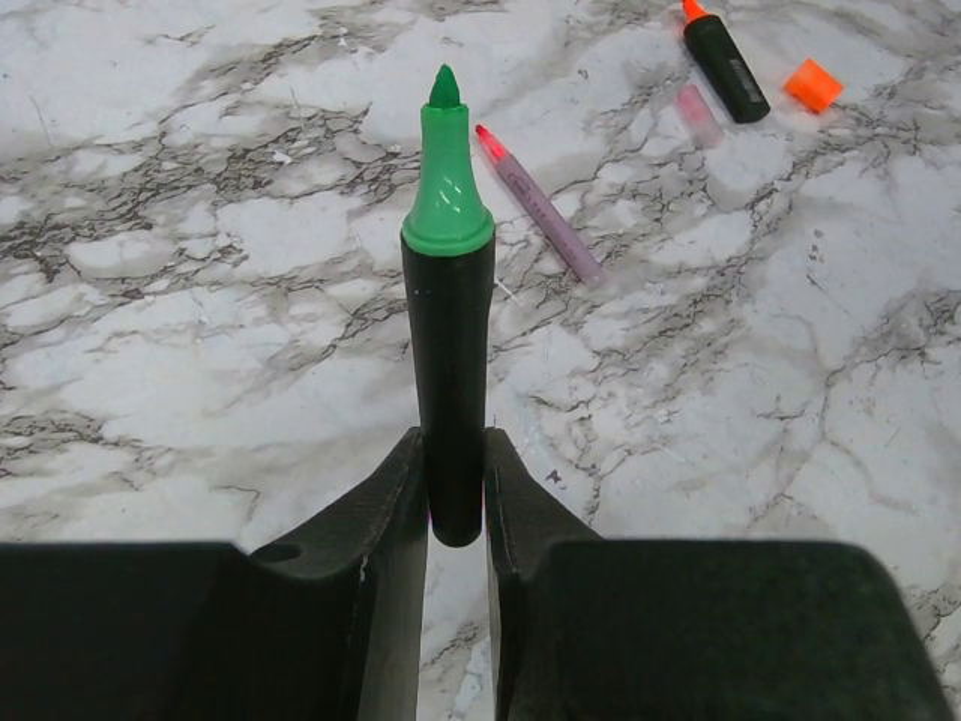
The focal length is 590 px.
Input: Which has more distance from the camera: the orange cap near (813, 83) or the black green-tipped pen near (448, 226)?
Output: the orange cap
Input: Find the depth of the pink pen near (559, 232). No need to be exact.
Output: 29 cm
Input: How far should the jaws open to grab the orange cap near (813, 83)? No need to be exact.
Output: 3 cm
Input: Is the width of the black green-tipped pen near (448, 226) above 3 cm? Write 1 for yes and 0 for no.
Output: 0
